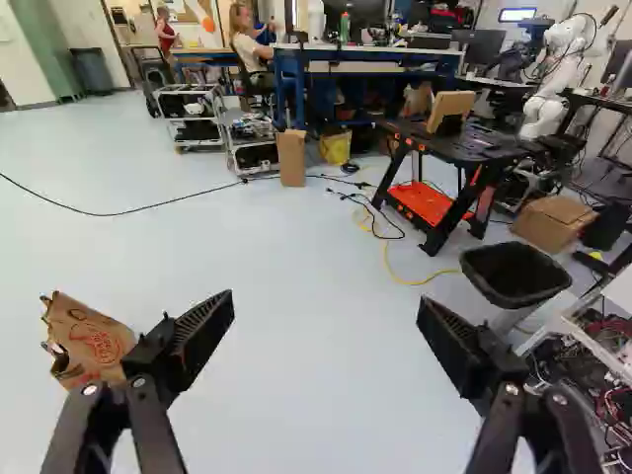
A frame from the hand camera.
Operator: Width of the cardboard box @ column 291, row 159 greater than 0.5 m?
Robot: nope
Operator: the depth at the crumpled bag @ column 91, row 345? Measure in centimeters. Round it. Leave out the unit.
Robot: 83
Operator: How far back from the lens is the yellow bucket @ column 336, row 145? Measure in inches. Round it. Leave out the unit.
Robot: 101
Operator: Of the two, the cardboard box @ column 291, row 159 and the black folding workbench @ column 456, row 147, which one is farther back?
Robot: cardboard box
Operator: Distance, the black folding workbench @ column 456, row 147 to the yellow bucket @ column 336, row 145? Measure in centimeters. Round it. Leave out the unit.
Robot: 151
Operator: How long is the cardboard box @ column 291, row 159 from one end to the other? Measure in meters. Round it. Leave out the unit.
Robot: 0.49
